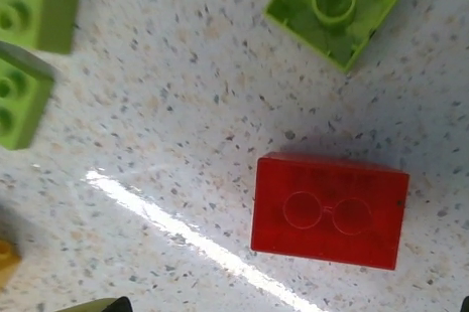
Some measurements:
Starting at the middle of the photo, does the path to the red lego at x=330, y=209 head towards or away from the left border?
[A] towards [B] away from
B
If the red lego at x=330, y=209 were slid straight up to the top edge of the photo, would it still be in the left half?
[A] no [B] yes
A
